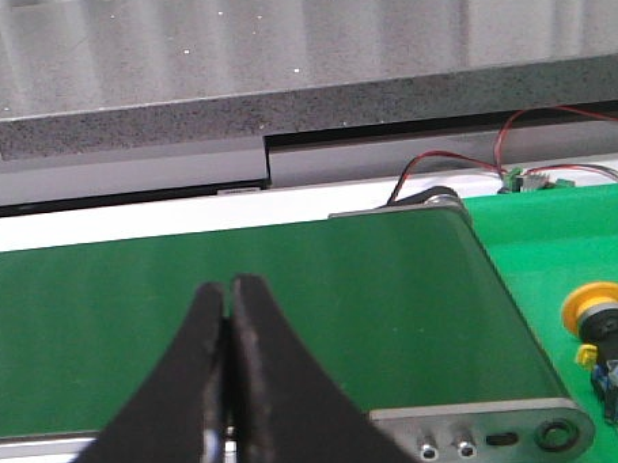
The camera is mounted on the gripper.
If the metal end plate located at (488,429) were pushed to the right in the image, would it end up nearer the photo's centre?
No.

Pushing it toward the image centre, which direction does the metal end plate located at (488,429) go: left or right?
Left.

Where would the button located at (617,355) land, top or bottom, once the image is given a quarter-turn clockwise?
Bottom.

